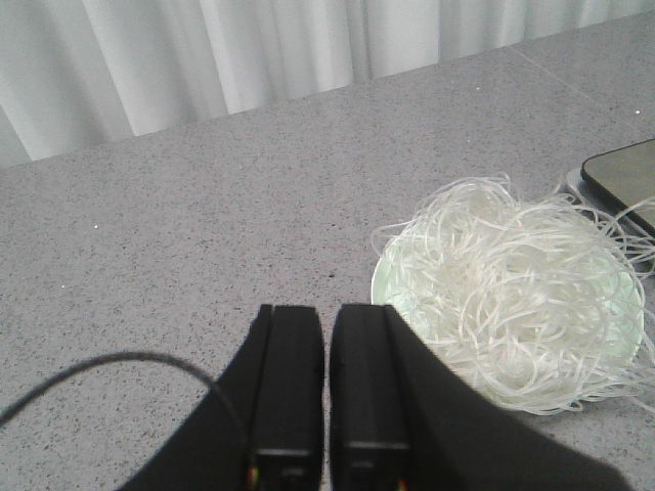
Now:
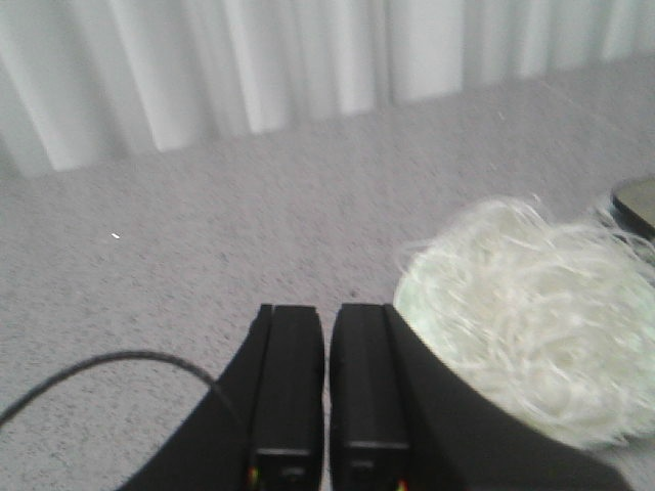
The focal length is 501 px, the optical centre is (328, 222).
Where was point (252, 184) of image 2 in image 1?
[230, 168]
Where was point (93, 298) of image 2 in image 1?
[77, 290]
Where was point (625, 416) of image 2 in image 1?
[583, 385]
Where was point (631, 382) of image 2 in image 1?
[593, 353]
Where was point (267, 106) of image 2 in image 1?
[243, 87]
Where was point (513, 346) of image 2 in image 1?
[481, 323]
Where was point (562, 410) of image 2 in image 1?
[524, 383]
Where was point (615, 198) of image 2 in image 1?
[585, 172]
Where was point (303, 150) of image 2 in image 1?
[281, 131]
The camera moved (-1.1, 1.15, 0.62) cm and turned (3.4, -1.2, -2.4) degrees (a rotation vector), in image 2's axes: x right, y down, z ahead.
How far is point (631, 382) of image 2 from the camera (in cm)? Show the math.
Same point in image 1: (593, 353)
Lens distortion: small
With the camera's turn undone = (593, 353) rotated by (-3.4, 1.2, 2.4) degrees = (605, 399)
Disparity in x = 605 − 631 = -26 px
Pixels from centre = 605 − 328 = 277 px
Depth = (focal length × move right − pixels from centre × move ahead) / disparity = (501 × (-1.1) − 277 × 0.62) / (-26) = (-551.1 − 171.74) / (-26) = -722.84 / (-26) = 27.8 cm
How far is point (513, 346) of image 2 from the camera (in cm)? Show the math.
Same point in image 1: (481, 323)
Lens distortion: small
With the camera's turn undone = (481, 323) rotated by (-3.4, 1.2, 2.4) degrees = (490, 362)
Disparity in x = 490 − 513 = -23 px
Pixels from centre = 490 − 328 = 162 px
Depth = (focal length × move right − pixels from centre × move ahead) / disparity = (501 × (-1.1) − 162 × 0.62) / (-23) = (-551.1 − 100.44) / (-23) = -651.54 / (-23) = 28.3 cm
